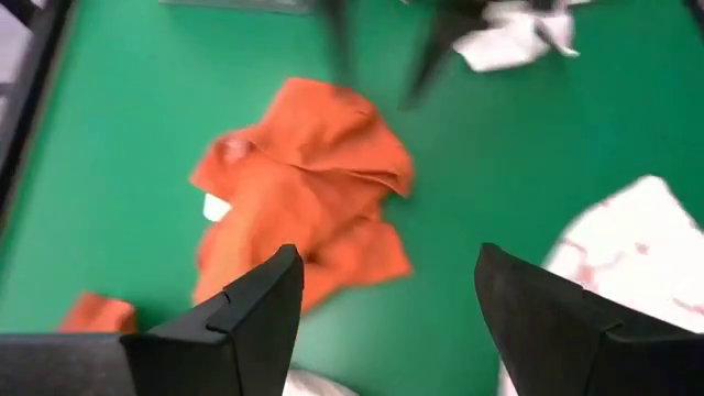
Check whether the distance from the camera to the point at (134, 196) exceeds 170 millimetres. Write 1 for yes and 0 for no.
1
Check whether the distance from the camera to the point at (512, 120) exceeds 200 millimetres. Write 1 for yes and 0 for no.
1
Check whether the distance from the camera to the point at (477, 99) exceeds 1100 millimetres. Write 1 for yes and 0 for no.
0
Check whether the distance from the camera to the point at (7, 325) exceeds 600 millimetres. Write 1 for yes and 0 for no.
0
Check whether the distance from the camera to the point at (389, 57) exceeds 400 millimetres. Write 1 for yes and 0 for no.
1
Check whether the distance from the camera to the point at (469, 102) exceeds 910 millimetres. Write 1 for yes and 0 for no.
0
